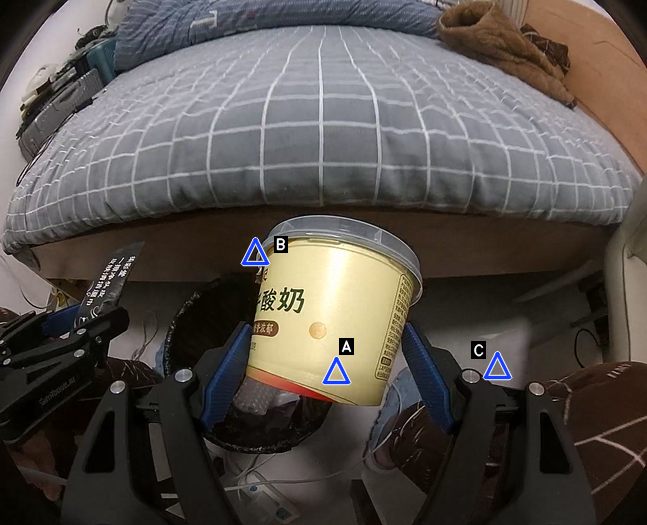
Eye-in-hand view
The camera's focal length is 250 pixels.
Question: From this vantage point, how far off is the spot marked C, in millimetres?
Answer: 548mm

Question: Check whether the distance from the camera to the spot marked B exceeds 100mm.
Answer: Yes

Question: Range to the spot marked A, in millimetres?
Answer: 80mm

